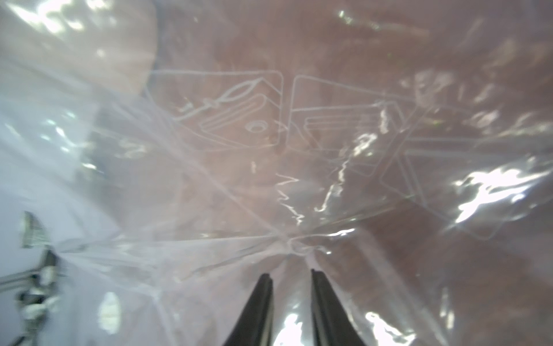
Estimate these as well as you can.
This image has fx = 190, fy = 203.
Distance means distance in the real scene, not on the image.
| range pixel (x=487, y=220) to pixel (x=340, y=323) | 83 millimetres |
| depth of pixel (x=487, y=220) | 88 millimetres |
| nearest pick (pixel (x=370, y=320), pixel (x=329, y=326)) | pixel (x=329, y=326) |
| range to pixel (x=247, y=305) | 81 millimetres |
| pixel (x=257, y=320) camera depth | 75 millimetres |
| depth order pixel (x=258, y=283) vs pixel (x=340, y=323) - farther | pixel (x=258, y=283) |
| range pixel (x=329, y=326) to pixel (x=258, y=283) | 36 millimetres |
